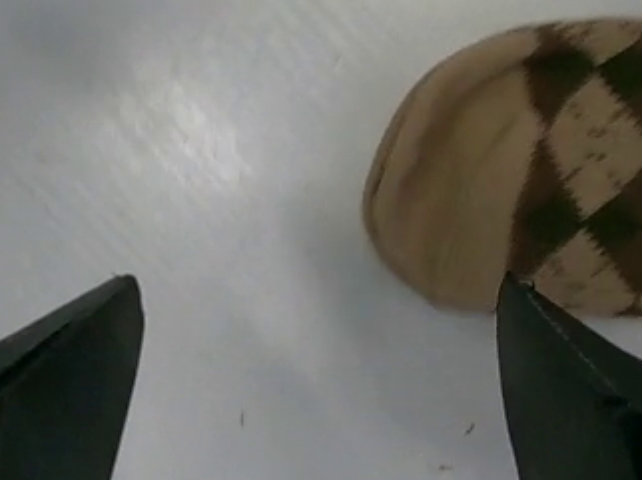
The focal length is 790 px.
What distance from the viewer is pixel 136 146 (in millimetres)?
225

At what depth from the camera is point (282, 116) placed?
0.712 ft

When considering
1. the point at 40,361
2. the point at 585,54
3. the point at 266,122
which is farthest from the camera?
the point at 266,122

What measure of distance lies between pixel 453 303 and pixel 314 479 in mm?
68

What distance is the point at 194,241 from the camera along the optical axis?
22.7 cm

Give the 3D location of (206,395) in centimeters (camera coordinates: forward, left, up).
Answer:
(23.5, 3.4, -4.6)

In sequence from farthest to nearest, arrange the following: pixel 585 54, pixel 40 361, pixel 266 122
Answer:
pixel 266 122 > pixel 585 54 > pixel 40 361

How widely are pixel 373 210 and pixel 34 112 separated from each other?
4.04 inches

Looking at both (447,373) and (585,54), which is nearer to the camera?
(585,54)

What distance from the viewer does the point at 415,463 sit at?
0.229 metres

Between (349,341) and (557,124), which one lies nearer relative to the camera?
(557,124)

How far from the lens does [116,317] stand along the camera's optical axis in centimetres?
13.5

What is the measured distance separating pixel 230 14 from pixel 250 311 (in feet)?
0.276

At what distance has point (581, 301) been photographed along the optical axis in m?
0.209

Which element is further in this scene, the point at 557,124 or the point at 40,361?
the point at 557,124

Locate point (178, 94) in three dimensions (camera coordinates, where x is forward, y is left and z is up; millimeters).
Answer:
(220, 40, 41)

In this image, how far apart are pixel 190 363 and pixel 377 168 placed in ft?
0.264

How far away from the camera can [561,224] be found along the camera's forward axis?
206mm

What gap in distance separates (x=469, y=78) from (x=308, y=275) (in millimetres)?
71

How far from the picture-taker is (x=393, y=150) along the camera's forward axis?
210 mm

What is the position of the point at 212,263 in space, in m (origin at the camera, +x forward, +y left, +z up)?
(0.228, 0.031, -0.007)

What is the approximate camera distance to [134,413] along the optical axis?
24.0 centimetres

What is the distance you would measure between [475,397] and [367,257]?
0.164ft
